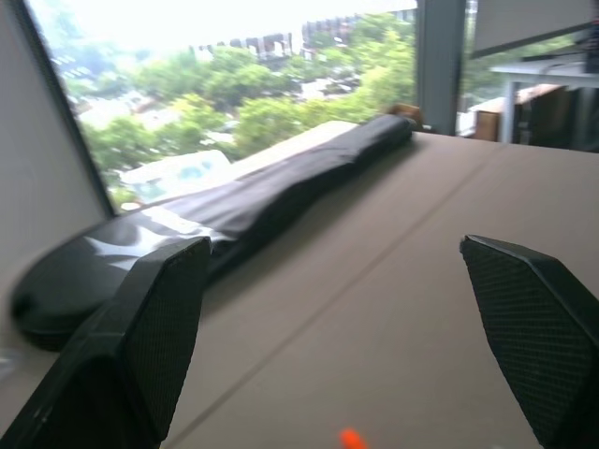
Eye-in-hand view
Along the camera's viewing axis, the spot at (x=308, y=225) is 410 mm out.
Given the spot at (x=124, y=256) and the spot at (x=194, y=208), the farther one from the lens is the spot at (x=194, y=208).
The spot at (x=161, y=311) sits 69 mm from the camera.
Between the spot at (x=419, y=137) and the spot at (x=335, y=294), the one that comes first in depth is the spot at (x=335, y=294).
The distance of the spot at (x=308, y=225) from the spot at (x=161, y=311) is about 343 mm.
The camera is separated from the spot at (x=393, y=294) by 308 mm.
